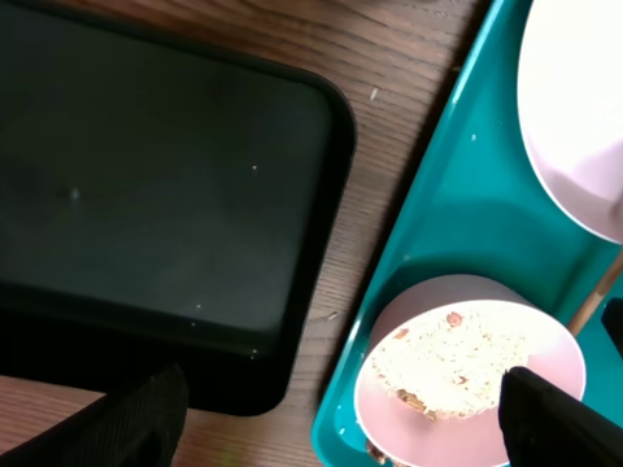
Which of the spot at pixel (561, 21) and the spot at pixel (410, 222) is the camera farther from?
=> The spot at pixel (410, 222), I'd say.
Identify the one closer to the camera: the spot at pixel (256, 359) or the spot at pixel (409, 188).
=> The spot at pixel (409, 188).
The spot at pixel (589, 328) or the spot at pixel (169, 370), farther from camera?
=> The spot at pixel (589, 328) sits farther back.
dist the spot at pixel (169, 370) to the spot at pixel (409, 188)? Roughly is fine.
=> Estimated: 16 cm.
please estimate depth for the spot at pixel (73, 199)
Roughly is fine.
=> Approximately 23 cm.
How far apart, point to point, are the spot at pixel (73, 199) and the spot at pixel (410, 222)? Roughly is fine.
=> I get 18 cm.
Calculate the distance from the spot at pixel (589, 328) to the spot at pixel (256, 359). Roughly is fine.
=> ~21 cm
